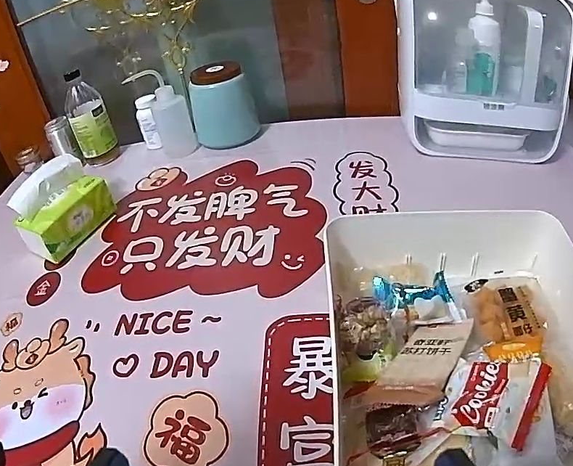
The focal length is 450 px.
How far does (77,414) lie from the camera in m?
0.384

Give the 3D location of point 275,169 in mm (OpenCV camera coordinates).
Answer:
(-16, -99, 683)

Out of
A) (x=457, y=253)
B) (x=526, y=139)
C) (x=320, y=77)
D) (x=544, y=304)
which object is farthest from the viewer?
(x=320, y=77)

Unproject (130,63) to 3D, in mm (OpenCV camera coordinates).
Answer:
(-298, -347, 795)

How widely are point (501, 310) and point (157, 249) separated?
0.419 metres

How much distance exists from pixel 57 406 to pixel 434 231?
428 millimetres

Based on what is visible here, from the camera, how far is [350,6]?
27.41 inches

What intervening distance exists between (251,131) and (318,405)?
523 mm

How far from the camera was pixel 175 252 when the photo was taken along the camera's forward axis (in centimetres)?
55.8

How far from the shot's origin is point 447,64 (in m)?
0.582

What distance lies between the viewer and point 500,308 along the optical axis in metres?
0.372

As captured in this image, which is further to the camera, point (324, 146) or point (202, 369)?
point (324, 146)

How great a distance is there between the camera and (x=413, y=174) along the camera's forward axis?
63.3 cm

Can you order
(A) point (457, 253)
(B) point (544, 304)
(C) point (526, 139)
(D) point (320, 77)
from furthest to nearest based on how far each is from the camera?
(D) point (320, 77) > (C) point (526, 139) > (A) point (457, 253) > (B) point (544, 304)

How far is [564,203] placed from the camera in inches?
21.72

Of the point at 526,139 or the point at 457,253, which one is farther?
the point at 526,139

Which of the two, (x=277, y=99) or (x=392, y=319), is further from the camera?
(x=277, y=99)

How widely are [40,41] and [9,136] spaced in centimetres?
24.7

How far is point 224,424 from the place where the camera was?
0.360 meters

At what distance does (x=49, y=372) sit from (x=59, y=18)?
0.674 m

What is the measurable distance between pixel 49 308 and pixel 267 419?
13.32 inches

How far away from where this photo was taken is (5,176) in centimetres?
168.9

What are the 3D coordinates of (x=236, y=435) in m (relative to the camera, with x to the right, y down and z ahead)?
(-0.044, 0.173, 0.351)
